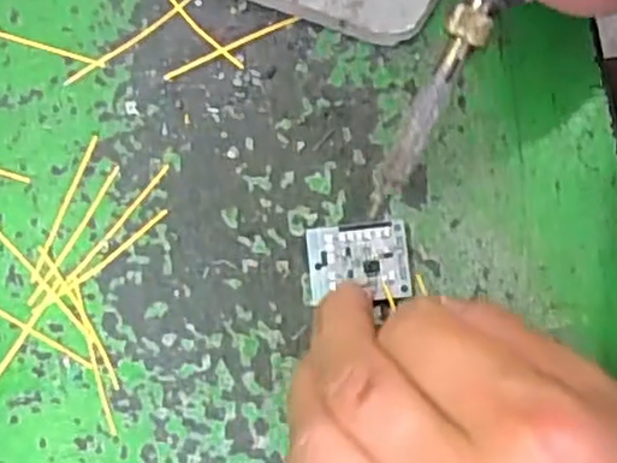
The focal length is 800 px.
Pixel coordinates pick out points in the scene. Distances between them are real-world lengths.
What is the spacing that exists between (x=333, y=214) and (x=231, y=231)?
0.035 meters

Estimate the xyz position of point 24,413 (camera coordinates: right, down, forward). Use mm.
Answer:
(-87, 56, 247)

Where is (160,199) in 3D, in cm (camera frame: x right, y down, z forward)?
(-4.9, -1.1, 26.6)

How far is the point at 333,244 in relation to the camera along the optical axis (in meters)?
0.260

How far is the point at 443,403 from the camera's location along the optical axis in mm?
185

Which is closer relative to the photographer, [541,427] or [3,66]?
[541,427]

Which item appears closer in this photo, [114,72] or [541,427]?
[541,427]

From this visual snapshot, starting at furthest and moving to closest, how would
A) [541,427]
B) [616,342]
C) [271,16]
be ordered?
[271,16], [616,342], [541,427]

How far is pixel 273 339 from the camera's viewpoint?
0.256 meters

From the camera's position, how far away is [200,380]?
251mm

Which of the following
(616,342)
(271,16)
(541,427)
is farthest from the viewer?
(271,16)

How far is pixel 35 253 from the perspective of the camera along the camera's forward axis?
0.260 metres

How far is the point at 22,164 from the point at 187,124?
0.056 metres

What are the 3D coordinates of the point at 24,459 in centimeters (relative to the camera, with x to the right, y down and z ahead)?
(-8.6, 7.0, 24.4)

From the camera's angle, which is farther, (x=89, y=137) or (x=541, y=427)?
(x=89, y=137)

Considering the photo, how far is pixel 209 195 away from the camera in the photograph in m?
0.267

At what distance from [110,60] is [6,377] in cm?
11.1

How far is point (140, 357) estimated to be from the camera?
0.828ft

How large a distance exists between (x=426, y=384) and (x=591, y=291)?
100 mm

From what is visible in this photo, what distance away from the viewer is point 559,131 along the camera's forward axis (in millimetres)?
275

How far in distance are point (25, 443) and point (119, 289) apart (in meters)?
0.054

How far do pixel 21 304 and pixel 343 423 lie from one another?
120 mm

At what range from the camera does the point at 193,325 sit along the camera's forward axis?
0.838 feet
